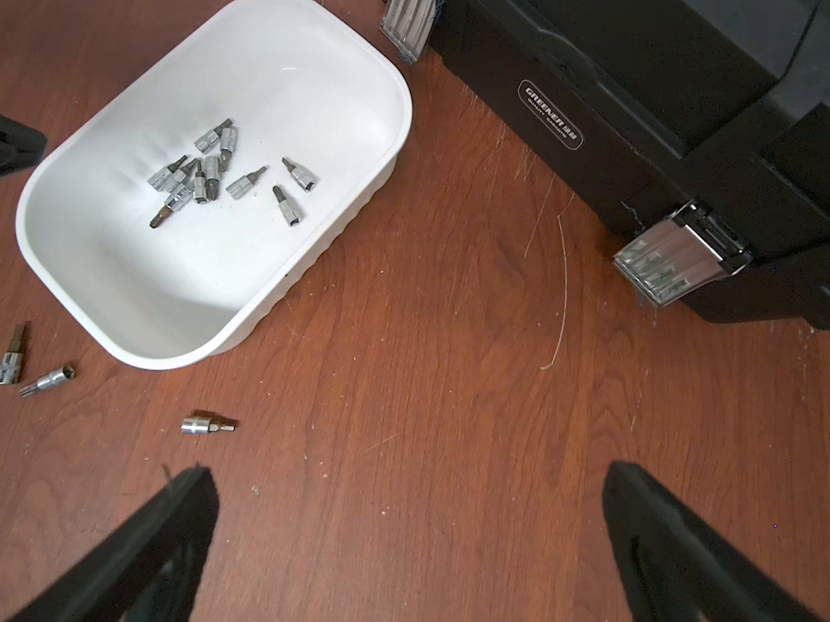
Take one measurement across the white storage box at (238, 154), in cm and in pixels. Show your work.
Actual size ≈ 24.7 cm
Edges: (75, 317), (358, 35)
Size in the image = √((358 - 75)² + (317 - 35)²) = 400 px
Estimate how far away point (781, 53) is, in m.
0.17
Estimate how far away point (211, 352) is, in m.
0.23
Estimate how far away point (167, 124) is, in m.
0.31
